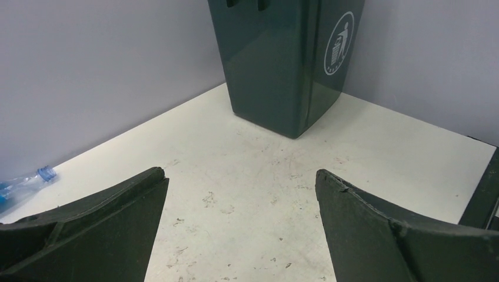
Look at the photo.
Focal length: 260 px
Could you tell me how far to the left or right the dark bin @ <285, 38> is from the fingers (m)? right 0.066 metres
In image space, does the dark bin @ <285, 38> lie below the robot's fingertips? no
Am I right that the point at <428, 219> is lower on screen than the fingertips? yes
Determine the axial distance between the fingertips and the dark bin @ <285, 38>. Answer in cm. 34.8 centimetres
